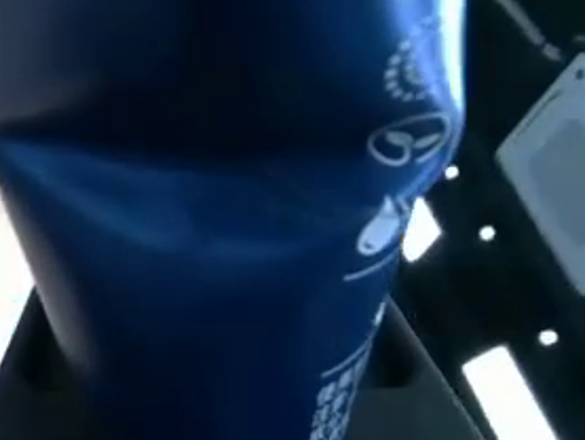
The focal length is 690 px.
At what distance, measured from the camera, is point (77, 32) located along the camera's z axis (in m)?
0.05

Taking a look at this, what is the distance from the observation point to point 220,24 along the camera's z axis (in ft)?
0.15

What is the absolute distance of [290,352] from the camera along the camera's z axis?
0.06 metres

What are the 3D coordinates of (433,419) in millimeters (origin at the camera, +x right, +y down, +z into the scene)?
(15, 22, 81)

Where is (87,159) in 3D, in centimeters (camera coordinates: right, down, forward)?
(-1.6, -0.5, 5.1)

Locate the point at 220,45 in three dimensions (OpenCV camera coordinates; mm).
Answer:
(-5, -12, 47)

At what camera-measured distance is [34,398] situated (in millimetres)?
75

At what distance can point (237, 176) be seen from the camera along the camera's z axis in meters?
0.05

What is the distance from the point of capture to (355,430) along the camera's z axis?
78 millimetres

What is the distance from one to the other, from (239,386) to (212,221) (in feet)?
0.05

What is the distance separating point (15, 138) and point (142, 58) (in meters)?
0.01

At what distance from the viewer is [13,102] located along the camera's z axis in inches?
1.97

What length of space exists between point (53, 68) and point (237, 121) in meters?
0.01

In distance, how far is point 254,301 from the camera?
0.06 meters

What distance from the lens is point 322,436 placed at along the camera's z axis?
6.8 cm

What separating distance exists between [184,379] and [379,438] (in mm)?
28
